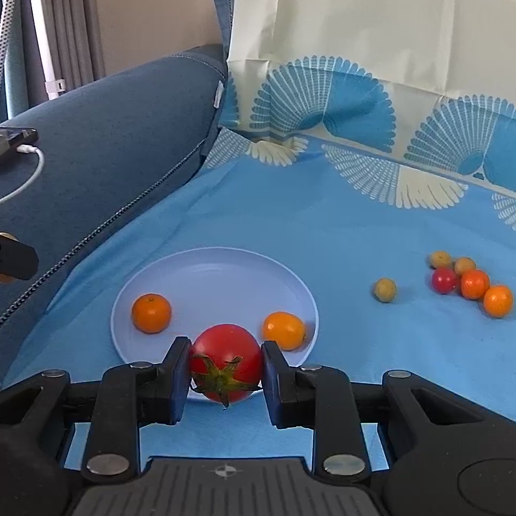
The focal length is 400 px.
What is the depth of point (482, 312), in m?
0.385
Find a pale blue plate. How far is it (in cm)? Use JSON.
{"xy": [209, 288], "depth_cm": 41.9}
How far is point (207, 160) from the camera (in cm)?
67.9
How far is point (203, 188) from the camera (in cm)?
56.8
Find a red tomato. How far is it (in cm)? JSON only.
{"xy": [226, 365], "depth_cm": 11.9}
